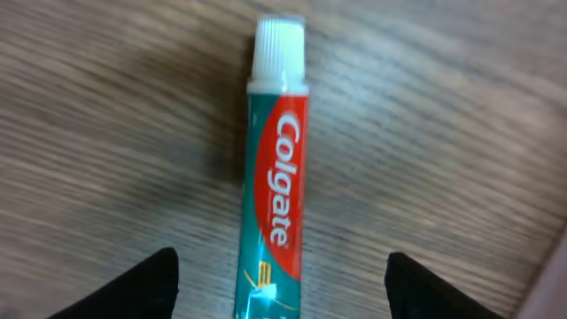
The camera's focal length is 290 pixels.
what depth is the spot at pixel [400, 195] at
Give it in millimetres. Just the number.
122
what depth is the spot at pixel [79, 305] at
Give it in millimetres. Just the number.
59
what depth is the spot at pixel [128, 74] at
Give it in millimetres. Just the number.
108
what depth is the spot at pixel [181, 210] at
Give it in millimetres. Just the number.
118
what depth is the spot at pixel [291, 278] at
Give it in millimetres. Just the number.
100
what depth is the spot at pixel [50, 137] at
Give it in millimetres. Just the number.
111
